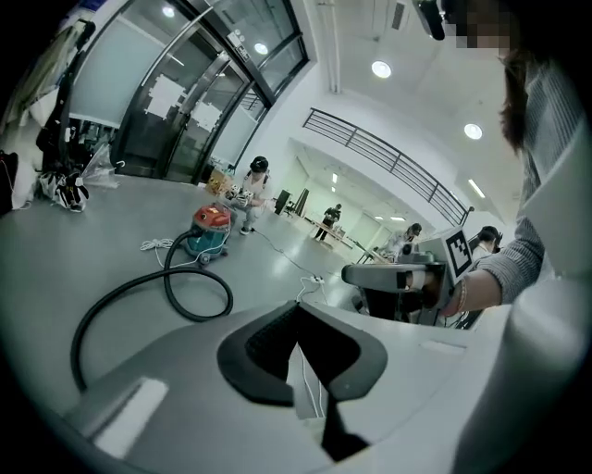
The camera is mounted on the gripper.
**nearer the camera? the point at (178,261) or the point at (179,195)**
Comparing the point at (178,261) and the point at (179,195), the smaller distance from the camera belongs to the point at (178,261).

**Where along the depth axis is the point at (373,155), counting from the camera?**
The camera's distance to the point at (373,155) comes out to 11.6 ft.

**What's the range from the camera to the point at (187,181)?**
Along the camera's viewing axis, the point at (187,181) is 7.7 ft out.

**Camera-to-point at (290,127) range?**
The camera depth at the point at (290,127) is 12.0 ft.

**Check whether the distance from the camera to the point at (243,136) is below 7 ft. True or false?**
false

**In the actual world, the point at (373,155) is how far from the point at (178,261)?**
The vector from the point at (373,155) to the point at (178,261) has a length of 16.1 ft.

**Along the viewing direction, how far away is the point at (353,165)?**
The camera depth at the point at (353,165) is 12.0 ft.

